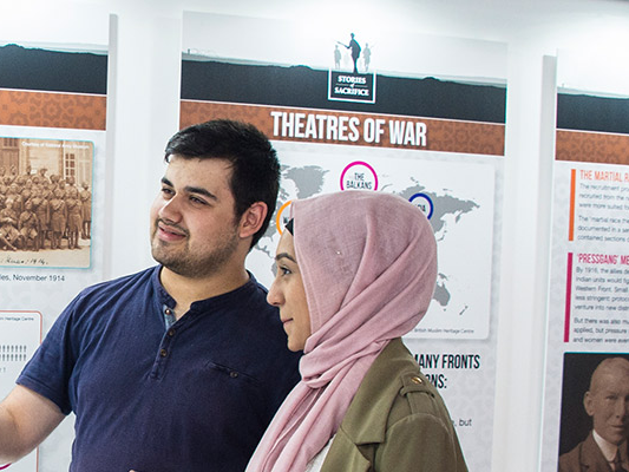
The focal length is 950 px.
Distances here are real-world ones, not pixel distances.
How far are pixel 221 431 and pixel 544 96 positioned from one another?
6.02ft

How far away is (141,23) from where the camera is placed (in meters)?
2.76

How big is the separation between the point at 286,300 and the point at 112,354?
0.51 meters

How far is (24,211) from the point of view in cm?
259

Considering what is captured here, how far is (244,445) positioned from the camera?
80.9 inches

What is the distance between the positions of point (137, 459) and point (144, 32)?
132 centimetres

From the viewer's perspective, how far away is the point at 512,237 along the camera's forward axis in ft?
10.9

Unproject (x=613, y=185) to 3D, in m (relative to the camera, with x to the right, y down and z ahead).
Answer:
(0.97, -0.17, 3.45)

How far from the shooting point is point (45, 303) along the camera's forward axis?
263cm

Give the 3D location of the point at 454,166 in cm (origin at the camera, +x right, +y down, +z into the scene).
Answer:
(43, -22, 316)

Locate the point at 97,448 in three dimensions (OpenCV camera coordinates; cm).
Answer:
(-49, 48, 209)

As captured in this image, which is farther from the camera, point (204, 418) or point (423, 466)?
point (204, 418)

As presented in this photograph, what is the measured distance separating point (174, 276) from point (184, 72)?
2.67 feet

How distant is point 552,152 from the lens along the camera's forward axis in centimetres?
334

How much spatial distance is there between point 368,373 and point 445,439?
175mm

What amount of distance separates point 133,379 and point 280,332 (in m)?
0.34

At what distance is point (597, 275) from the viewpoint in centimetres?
343

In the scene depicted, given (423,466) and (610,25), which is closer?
(423,466)

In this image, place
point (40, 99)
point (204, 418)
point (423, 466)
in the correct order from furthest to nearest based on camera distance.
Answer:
point (40, 99)
point (204, 418)
point (423, 466)

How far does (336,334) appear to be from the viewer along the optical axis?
1.74 m

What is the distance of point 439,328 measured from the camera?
10.4ft

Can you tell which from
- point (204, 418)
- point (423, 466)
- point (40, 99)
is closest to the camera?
point (423, 466)

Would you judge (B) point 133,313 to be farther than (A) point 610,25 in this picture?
No
